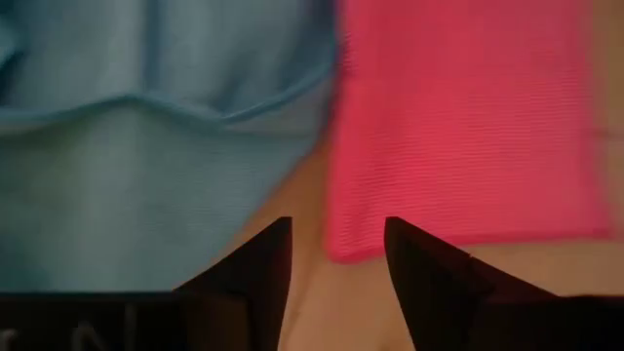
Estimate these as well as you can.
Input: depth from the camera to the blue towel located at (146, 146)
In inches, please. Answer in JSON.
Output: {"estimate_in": 5.4}
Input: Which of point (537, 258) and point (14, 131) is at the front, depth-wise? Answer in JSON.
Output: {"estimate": "point (14, 131)"}
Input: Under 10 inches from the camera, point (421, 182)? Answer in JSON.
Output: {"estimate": true}
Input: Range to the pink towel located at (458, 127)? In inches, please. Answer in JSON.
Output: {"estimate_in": 6.4}
